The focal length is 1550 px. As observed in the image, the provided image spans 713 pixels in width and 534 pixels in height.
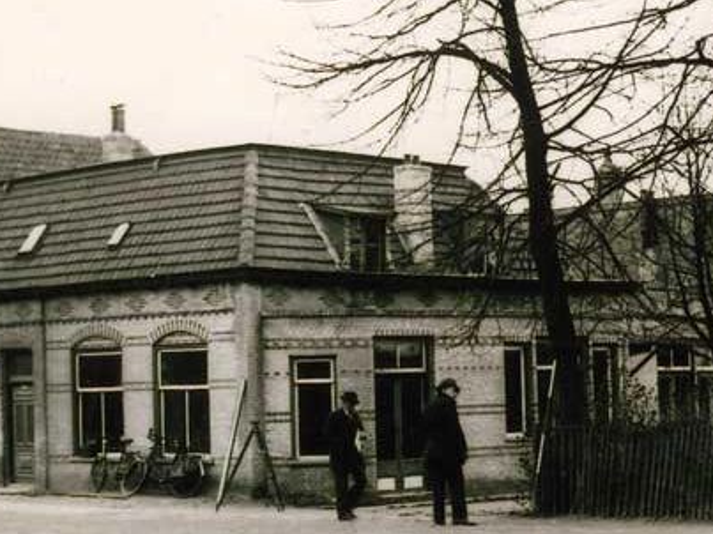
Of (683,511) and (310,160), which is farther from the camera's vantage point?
(310,160)

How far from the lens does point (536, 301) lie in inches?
1160

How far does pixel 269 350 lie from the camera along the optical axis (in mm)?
25407

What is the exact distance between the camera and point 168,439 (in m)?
26.2

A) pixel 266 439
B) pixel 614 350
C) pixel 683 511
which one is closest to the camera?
pixel 683 511

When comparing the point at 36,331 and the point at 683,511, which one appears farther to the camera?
the point at 36,331

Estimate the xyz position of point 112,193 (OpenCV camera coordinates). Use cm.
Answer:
(-460, -138, 2920)

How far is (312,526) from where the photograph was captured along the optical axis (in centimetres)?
2026

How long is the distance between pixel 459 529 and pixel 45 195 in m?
14.9

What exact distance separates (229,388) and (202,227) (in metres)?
3.10

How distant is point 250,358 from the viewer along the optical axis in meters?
25.0

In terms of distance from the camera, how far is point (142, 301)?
26.6 m

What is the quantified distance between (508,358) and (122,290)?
7471mm

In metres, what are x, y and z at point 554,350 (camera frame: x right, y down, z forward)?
(2.68, 1.14, 20.93)

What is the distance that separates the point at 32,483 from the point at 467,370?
8.34m

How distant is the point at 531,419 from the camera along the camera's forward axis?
2891 cm

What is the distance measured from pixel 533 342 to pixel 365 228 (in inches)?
146

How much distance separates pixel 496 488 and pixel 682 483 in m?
9.66

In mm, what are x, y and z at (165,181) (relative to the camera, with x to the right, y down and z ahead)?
(-3501, -1572, 28377)

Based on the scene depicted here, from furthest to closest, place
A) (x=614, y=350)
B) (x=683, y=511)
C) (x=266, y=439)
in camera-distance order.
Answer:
(x=614, y=350)
(x=266, y=439)
(x=683, y=511)

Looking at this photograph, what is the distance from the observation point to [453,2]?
65.3ft

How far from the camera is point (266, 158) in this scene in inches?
1089
